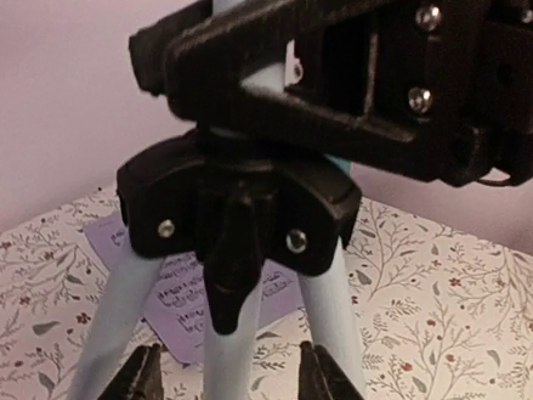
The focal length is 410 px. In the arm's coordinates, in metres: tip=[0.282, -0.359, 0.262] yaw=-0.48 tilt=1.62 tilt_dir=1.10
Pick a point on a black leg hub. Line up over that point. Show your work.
Black leg hub: at (242, 202)
Going straight down, the gripper lands at: (230, 363)
Error right in the picture ≈ 0.000 m
Error up in the picture ≈ 0.009 m
Picture right, in the arm's axes = (cos(yaw), sin(yaw)) = (cos(-0.48), sin(-0.48)) = (0.887, -0.462)
Picture up, in the arm's axes = (-sin(yaw), cos(yaw)) = (0.462, 0.887)
Move = error right * picture right + error up * picture up = 0.000 * (0.887, -0.462) + 0.009 * (0.462, 0.887) = (0.004, 0.008) m
New position = tip + move = (0.282, -0.359) + (0.004, 0.008) = (0.286, -0.351) m
Distance to move = sqrt(0.004^2 + 0.008^2) = 0.009 m
Lined up already (within 0.02 m)? 0.009 < 0.02, so yes
